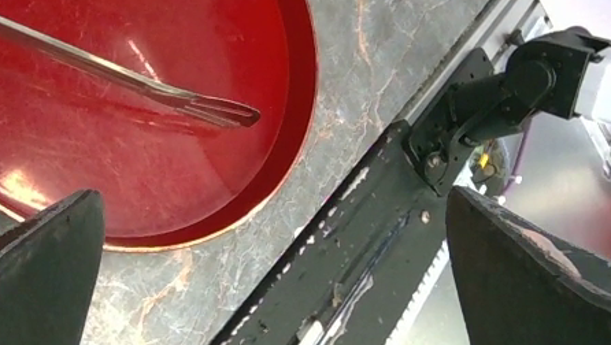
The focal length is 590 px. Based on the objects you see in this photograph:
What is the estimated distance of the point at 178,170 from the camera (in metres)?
0.392

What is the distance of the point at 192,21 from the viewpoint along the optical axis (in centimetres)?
41.8

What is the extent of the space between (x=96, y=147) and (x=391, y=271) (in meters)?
0.274

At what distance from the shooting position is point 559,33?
537 millimetres

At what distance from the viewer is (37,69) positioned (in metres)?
0.338

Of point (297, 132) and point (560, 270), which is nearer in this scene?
point (560, 270)

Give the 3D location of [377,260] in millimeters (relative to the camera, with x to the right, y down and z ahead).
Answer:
(60, 73, 508)

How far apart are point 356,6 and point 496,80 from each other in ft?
0.490

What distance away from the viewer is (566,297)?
8.8cm

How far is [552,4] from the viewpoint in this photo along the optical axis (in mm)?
809

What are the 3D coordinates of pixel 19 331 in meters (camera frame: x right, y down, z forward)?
(-0.048, 0.027, 0.100)

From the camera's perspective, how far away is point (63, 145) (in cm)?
34.3

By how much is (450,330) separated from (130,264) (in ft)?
1.046

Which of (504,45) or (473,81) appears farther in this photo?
(504,45)

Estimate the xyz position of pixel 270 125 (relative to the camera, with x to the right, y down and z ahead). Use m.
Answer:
(-0.027, -0.037, 0.451)

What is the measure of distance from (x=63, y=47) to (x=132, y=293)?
6.00 inches

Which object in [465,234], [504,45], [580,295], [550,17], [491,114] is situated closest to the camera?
[580,295]

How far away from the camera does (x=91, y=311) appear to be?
0.344 m

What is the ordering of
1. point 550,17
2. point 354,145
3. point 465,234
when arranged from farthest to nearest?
point 550,17 > point 354,145 > point 465,234

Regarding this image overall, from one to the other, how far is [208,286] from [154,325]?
0.148ft

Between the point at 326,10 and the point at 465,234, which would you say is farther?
the point at 326,10

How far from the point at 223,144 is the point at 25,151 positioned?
5.40 inches

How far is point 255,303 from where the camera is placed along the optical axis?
1.390 ft
